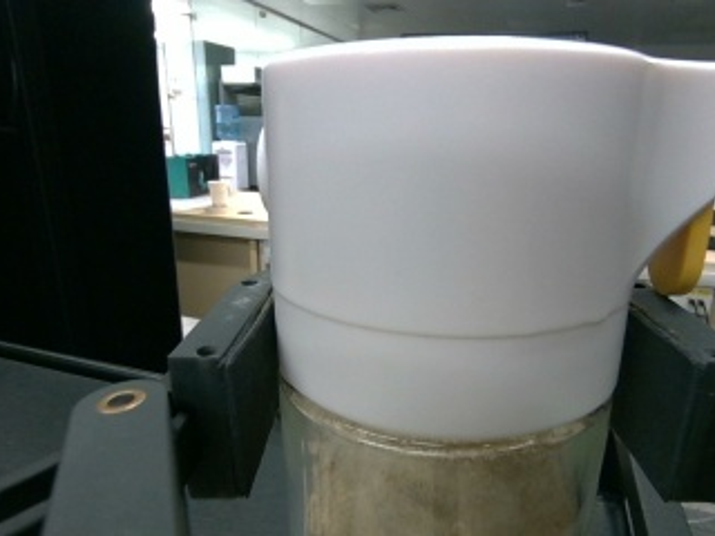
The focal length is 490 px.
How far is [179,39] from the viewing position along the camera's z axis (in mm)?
4059

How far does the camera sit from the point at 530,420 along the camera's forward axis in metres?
0.062

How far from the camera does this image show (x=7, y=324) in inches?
48.85

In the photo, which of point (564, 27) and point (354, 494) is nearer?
point (354, 494)

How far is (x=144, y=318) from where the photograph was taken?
4.096 ft

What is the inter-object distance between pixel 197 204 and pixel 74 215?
579 mm

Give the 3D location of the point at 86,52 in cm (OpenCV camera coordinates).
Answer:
(-57.9, -46.2, 107.6)

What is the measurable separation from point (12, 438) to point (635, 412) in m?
0.242

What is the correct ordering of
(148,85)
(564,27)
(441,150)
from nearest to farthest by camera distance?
1. (441,150)
2. (148,85)
3. (564,27)

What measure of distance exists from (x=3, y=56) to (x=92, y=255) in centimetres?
45.3

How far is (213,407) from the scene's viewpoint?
0.227 ft

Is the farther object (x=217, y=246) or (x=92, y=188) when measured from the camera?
(x=217, y=246)

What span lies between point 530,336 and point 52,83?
4.386 ft

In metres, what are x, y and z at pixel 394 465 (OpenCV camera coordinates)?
(0.005, 0.027, 0.065)

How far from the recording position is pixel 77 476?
0.178 feet

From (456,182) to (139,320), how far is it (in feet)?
4.353

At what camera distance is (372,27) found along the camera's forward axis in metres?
5.012

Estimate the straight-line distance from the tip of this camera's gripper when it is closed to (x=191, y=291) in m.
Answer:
1.645

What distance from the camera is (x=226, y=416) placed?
0.070 meters

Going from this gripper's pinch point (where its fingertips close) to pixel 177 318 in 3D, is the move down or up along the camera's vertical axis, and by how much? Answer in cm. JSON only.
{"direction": "down", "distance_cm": 12.0}

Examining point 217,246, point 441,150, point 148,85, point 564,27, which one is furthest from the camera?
point 564,27

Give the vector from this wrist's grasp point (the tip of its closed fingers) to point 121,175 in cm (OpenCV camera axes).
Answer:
(-55.0, -21.7, 102.9)

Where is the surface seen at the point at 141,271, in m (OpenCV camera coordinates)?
(-0.520, 0.008, 1.213)

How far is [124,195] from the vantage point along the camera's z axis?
1156 millimetres

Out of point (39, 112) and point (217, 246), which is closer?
point (39, 112)

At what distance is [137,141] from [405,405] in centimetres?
118.9

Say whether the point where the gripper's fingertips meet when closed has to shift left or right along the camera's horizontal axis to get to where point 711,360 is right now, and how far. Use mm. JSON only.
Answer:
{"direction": "right", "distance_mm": 32}
